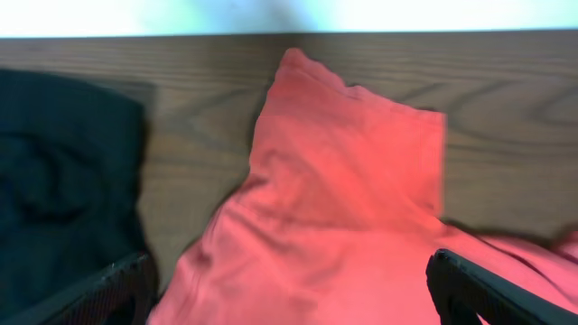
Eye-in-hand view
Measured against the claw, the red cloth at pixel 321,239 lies right.
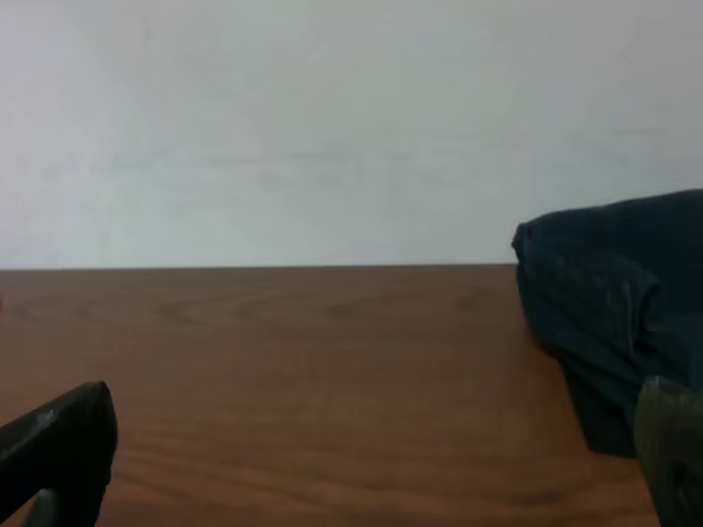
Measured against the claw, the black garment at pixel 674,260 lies right.
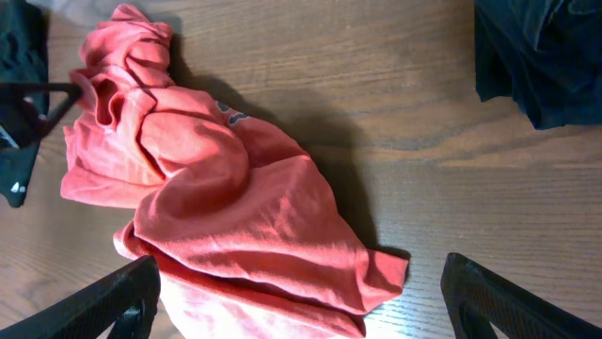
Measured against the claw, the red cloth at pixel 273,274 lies left.
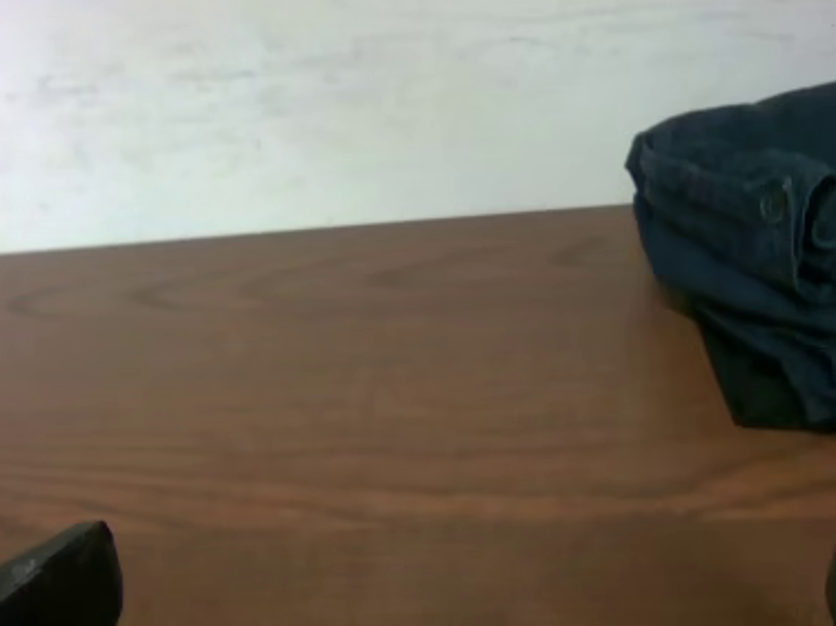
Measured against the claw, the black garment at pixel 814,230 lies right.
